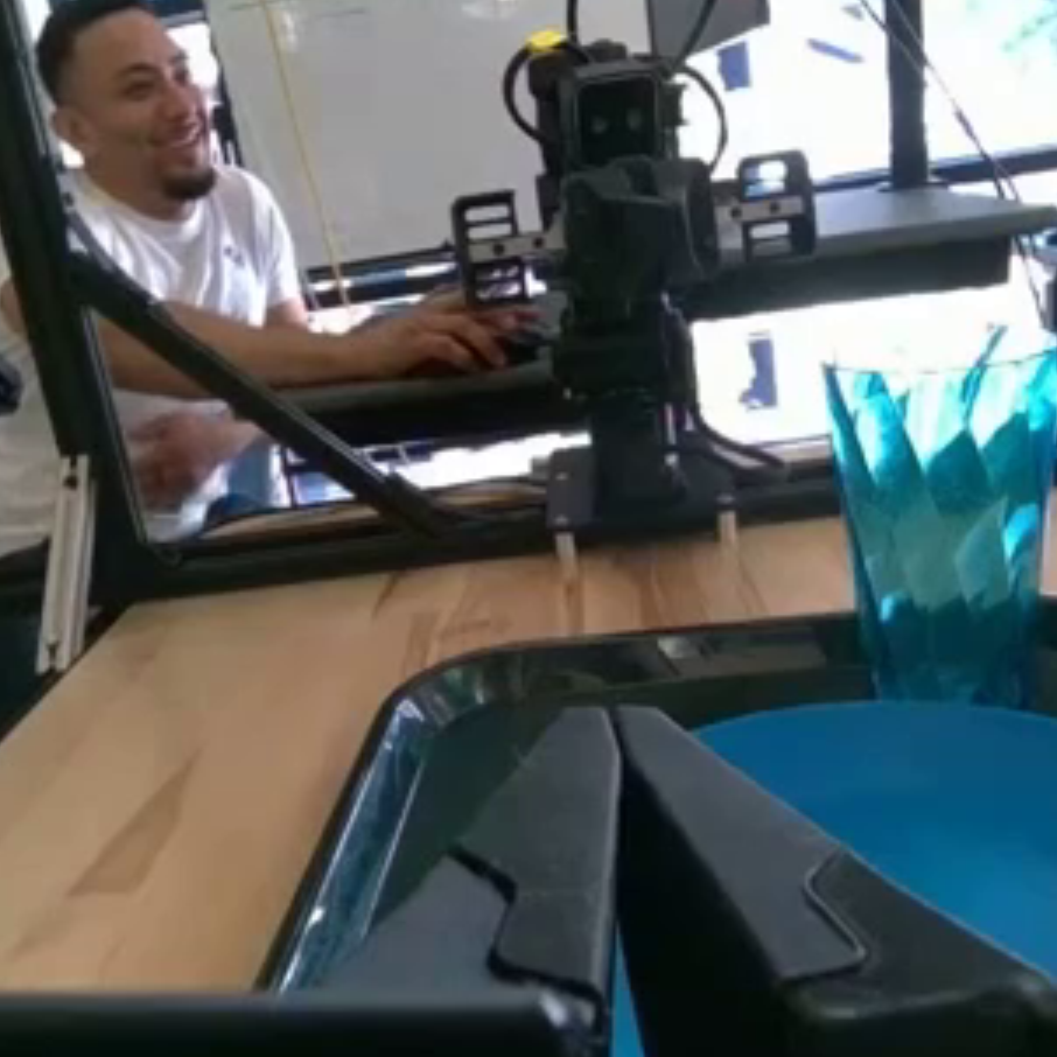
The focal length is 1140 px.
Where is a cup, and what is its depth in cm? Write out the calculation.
Location: (946, 432)
Edge pixels: (845, 518), (1044, 518)
Span in pixels = 1044 - 845 = 199 px
True span: about 7.7 cm
Depth = focal length * true span / span in pixels = 1140 * 7.7 / 199 = 44.1 cm
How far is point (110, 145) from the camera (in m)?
1.178
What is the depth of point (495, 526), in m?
0.770
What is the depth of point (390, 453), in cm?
108.2
